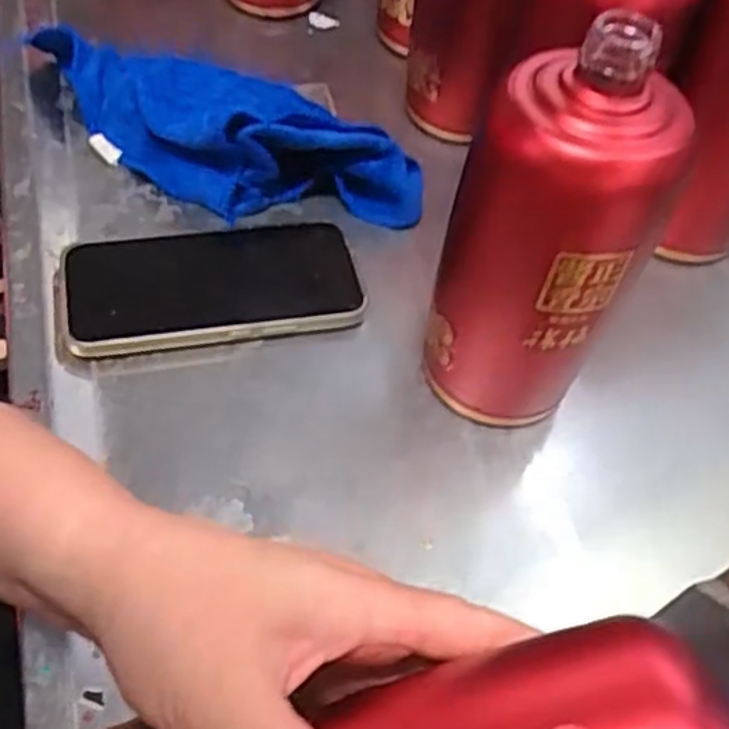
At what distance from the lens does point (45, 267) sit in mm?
432

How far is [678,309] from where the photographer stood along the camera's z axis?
51.0cm

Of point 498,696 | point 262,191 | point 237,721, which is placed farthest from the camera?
point 262,191

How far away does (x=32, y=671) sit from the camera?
1.023 ft

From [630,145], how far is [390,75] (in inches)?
12.76

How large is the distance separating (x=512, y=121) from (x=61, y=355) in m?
0.245

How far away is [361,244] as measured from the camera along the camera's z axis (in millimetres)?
489

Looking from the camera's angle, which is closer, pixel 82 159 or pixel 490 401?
pixel 490 401

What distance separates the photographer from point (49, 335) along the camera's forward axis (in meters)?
0.405

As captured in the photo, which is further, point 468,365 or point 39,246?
point 39,246

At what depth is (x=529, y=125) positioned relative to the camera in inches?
11.87

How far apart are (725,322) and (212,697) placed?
16.55 inches

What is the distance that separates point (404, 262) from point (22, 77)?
10.81 inches

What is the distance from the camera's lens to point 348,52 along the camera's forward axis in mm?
605

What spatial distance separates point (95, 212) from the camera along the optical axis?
0.469 m

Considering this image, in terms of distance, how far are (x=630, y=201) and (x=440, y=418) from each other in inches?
6.11

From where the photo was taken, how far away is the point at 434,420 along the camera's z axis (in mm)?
413

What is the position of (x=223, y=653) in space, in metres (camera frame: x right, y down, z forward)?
(-0.038, 0.077, 0.214)

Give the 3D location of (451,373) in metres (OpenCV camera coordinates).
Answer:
(0.042, 0.004, 0.394)

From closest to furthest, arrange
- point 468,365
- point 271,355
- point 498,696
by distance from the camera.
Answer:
point 498,696 < point 468,365 < point 271,355

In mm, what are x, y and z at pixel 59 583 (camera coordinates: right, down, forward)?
(-92, 66, 240)

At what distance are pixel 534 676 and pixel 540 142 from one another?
0.185 m

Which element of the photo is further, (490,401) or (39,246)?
(39,246)
